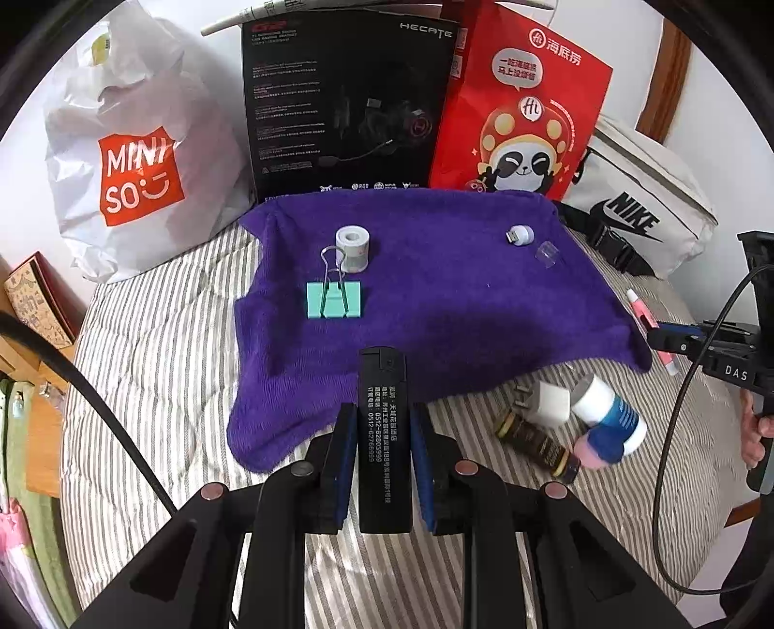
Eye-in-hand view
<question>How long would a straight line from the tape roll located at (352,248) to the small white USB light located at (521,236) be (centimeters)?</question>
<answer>19.6 cm</answer>
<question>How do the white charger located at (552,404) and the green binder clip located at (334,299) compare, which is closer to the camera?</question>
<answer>the white charger</answer>
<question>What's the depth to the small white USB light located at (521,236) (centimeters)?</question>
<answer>29.7 cm</answer>
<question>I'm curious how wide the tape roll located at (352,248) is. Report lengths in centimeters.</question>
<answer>2.7 cm</answer>
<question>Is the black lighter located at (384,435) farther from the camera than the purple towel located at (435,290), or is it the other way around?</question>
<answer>the purple towel</answer>
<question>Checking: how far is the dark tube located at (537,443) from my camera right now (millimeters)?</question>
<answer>180 mm</answer>
